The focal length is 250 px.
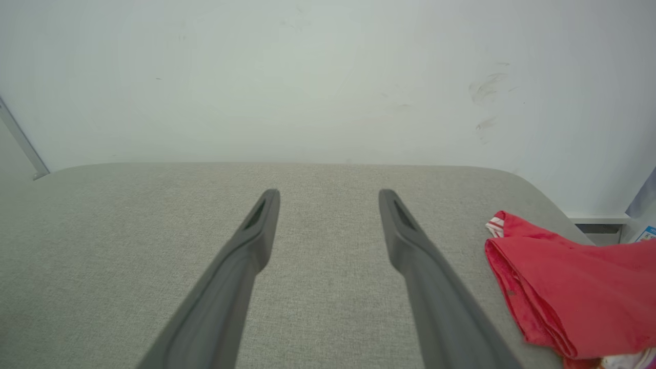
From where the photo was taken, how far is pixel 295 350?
22.1 centimetres

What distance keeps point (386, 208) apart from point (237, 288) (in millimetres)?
58

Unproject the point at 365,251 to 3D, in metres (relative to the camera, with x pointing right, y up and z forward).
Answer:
(0.048, -0.086, 0.305)

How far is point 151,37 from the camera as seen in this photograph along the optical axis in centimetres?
60.9

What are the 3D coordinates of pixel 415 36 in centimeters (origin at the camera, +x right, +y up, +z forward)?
(19.7, 32.1, 54.8)

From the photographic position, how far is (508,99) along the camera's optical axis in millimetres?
588

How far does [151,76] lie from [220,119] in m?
0.21

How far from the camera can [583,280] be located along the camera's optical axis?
230mm

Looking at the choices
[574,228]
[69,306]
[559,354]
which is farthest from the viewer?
[574,228]

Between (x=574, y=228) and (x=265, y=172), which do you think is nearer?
(x=574, y=228)

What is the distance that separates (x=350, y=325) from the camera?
23.6 cm

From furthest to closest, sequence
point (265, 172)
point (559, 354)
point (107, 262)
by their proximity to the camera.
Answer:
point (265, 172)
point (107, 262)
point (559, 354)

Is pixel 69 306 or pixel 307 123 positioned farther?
pixel 307 123

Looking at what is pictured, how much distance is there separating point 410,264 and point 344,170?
41.6 centimetres

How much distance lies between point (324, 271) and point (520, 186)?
1.289 ft

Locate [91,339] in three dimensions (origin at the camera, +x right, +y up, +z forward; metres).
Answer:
(-0.232, -0.157, 0.233)

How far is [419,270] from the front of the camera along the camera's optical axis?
2.82 inches

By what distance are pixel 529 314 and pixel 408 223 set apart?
9.30 inches

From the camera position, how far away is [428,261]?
0.07 metres

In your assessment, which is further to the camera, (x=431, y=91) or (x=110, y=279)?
(x=431, y=91)

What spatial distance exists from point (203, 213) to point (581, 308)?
45.5 cm

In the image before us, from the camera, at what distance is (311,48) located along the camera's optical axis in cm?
58.5

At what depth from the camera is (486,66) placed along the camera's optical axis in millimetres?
559
